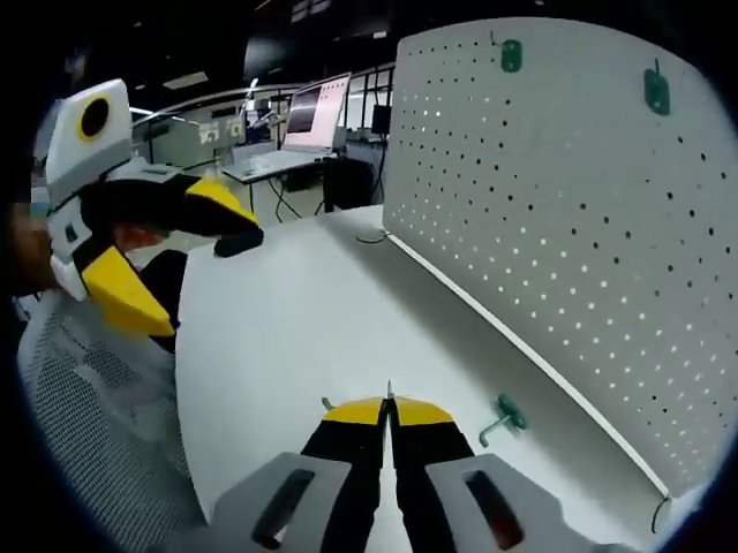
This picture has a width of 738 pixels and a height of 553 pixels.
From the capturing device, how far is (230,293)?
0.976 feet

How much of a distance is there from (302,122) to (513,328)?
794mm

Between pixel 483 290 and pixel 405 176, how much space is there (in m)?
0.212

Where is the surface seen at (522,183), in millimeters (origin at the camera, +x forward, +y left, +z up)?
(202, -140, 100)

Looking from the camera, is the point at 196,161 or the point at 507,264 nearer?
the point at 507,264

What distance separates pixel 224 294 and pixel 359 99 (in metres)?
5.234

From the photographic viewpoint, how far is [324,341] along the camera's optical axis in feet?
0.824

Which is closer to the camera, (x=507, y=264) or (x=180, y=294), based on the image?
(x=507, y=264)

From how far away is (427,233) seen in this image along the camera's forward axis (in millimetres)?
358

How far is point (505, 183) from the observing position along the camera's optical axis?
22.0 centimetres

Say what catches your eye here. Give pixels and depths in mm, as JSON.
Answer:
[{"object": "table", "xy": [277, 334], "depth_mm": 252}, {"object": "white perforated mounting plate", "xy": [554, 196], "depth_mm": 177}, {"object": "monitor", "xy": [317, 113], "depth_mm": 568}]

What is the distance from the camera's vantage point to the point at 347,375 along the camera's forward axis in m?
0.221

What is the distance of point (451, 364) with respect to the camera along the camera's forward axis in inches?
9.37

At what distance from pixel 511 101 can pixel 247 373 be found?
1.266 feet

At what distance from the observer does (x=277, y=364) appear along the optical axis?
22.0 centimetres

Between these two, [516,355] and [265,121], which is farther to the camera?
[265,121]

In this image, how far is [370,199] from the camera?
2.522 m

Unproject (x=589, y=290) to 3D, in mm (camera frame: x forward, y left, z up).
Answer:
(168, -193, -8)
